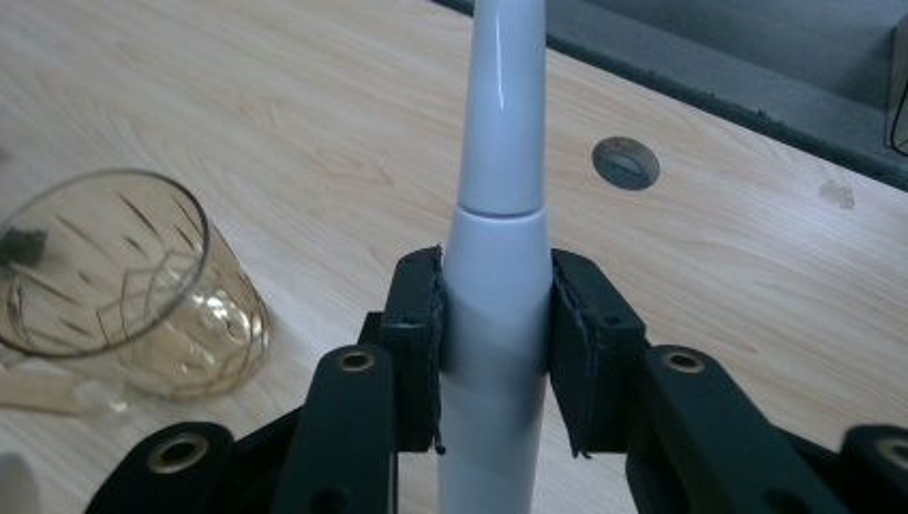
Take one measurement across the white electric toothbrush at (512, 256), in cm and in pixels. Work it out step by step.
True span: about 2.0 cm
Edge pixels: (446, 255), (549, 258)
Apparent span = sqrt((549 - 446)^2 + (258 - 255)^2) = 103 px
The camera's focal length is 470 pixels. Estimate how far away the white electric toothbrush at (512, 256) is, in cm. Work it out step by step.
Distance from the camera = focal length * true span / apparent span = 470 * 2.0 / 103 = 9.1 cm
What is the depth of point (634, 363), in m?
0.075
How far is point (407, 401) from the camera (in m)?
0.077
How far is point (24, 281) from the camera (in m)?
0.180
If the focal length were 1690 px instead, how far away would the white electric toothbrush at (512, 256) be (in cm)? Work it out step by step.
Distance from the camera = focal length * true span / apparent span = 1690 * 2.0 / 103 = 32.8 cm
